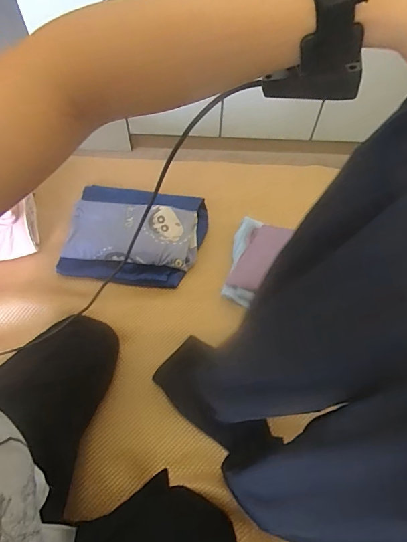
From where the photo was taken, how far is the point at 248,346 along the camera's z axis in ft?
1.758

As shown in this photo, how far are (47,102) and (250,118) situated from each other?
1.562 meters

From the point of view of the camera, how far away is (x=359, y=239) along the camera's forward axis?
37.6cm

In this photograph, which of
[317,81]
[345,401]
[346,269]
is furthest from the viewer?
[345,401]

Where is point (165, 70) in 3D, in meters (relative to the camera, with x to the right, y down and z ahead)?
(-0.025, -0.128, 0.241)

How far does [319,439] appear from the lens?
43.8 cm

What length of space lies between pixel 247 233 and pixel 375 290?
0.554 m

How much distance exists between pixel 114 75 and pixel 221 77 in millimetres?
69

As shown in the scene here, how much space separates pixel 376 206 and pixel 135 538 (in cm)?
55.0

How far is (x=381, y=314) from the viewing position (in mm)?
349

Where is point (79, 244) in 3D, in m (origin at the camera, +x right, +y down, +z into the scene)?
(-0.287, -0.061, 0.873)

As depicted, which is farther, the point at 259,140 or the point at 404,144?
the point at 259,140

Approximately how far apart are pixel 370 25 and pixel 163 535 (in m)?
0.648

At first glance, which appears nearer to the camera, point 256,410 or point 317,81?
point 317,81

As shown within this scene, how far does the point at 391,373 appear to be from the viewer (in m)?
0.356

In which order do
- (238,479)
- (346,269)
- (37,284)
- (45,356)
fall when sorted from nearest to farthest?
(346,269)
(238,479)
(45,356)
(37,284)

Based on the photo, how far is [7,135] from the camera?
0.765ft

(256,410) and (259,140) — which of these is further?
(259,140)

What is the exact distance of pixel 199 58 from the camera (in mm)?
236

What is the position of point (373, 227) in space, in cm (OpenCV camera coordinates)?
(16.3, -4.2, 36.2)

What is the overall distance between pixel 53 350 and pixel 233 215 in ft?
1.906

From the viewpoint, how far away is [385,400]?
1.197 feet

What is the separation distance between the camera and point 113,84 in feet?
0.803
